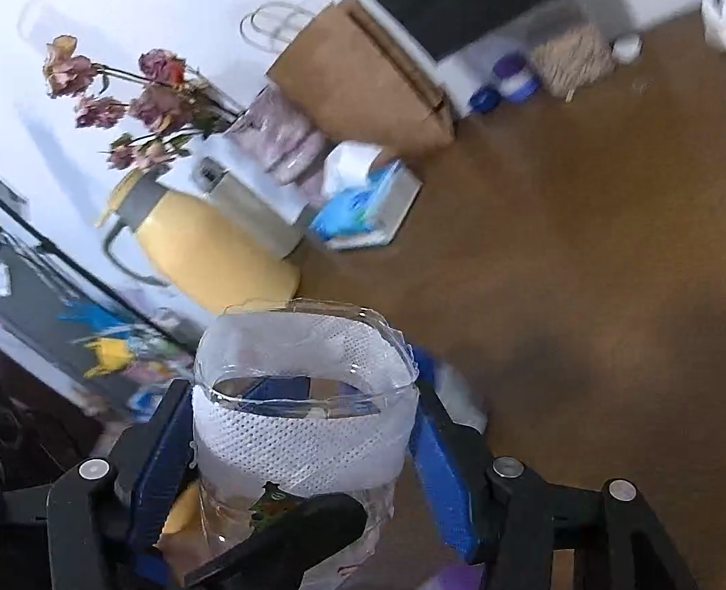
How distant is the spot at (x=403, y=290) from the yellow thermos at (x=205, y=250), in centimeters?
around 28.9 centimeters
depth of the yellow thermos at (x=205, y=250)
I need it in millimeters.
around 554 millimeters
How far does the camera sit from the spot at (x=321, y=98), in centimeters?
around 60.9 centimeters
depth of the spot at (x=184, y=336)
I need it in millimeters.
around 1884 millimeters
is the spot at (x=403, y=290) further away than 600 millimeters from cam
no
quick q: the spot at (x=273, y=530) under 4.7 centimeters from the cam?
no
